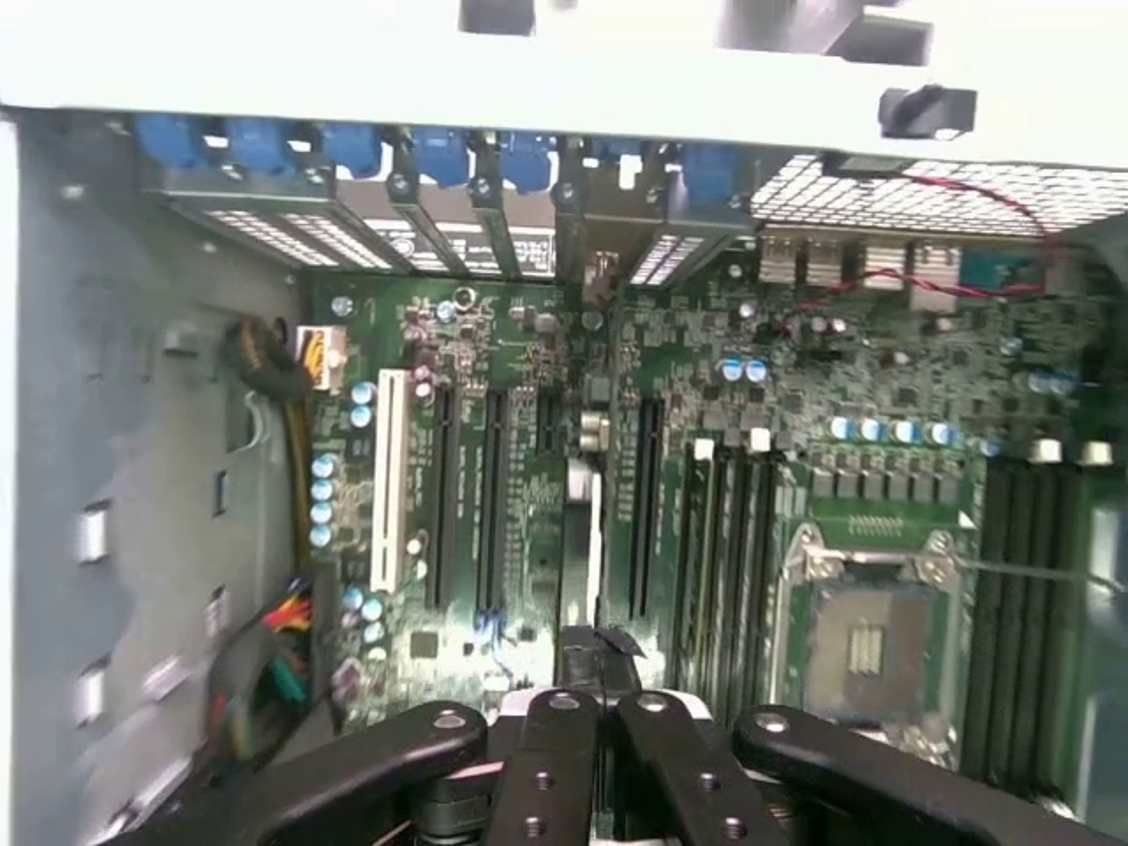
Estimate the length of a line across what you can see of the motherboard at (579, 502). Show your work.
Physical size ≈ 30.9 cm
Edge pixels: (311, 492), (1070, 523)
Size in the image = √((1070 − 311)² + (523 − 492)²) = 760 px
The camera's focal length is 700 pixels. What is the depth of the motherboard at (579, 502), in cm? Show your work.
Distance from the camera = focal length × physical size / size in the image = 700 × 30.9 / 760 = 28.5 cm
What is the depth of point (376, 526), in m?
0.269
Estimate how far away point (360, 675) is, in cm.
28.4
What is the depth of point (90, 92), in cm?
12.8
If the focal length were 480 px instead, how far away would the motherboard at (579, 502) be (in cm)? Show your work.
Distance from the camera = focal length × physical size / size in the image = 480 × 30.9 / 760 = 19.5 cm
